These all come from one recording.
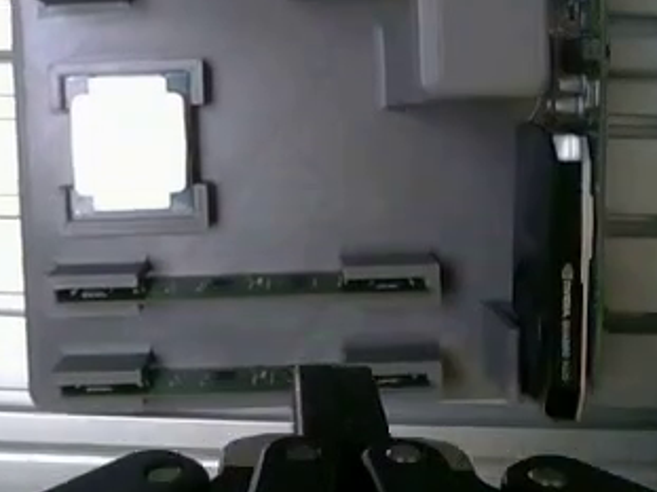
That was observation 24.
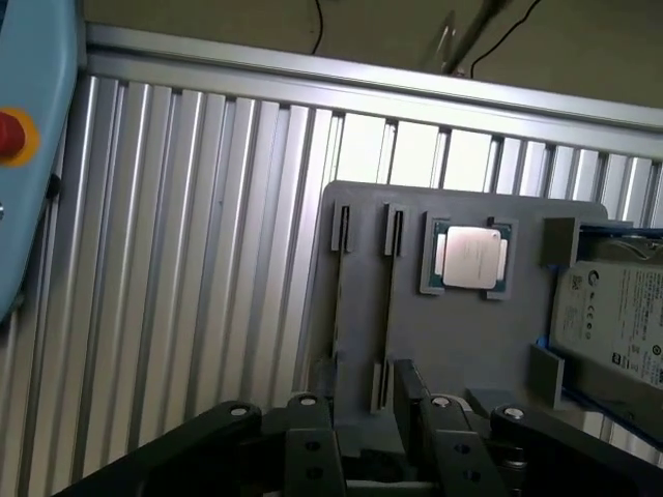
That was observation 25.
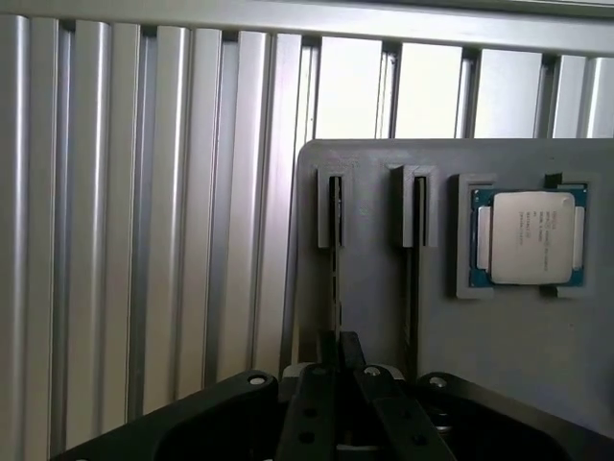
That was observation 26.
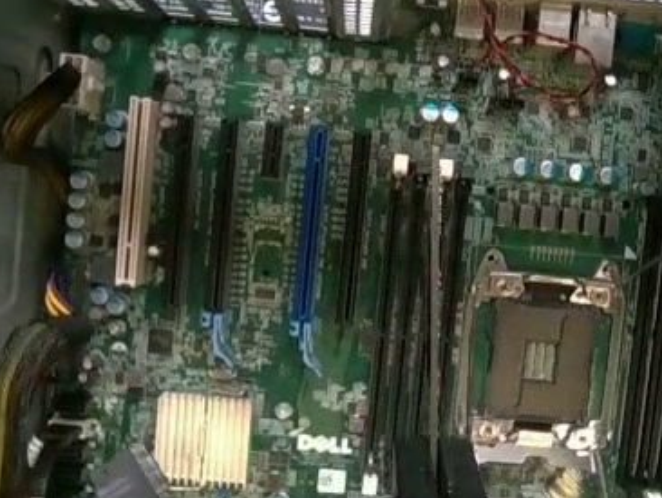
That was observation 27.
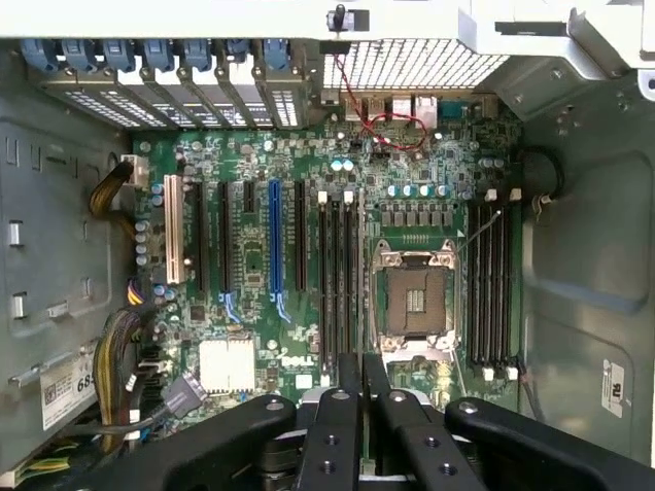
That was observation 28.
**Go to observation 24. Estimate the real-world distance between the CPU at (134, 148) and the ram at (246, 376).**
9.9 centimeters.

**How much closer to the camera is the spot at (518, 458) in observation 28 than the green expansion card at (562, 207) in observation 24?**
16.5 centimeters.

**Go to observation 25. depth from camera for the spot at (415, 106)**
29.8 centimeters.

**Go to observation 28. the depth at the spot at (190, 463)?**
7.9 centimeters.

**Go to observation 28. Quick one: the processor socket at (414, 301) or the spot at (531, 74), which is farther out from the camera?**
The processor socket at (414, 301).

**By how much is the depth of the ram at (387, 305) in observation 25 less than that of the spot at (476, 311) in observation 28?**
5.0 centimeters.

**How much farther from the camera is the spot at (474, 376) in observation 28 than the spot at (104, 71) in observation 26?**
16.1 centimeters.

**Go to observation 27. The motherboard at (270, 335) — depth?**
34.6 centimeters.

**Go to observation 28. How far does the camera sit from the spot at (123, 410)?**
26.9 centimeters.

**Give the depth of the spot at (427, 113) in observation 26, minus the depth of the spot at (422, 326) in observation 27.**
-15.3 centimeters.

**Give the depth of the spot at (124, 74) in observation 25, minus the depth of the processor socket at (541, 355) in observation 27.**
-4.6 centimeters.

